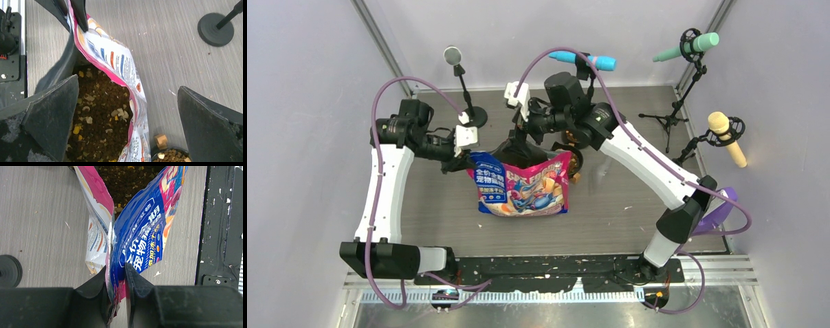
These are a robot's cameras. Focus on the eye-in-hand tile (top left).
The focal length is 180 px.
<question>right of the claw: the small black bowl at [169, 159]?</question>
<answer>Yes</answer>
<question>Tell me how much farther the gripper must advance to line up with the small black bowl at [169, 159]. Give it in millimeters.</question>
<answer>About 15 mm</answer>
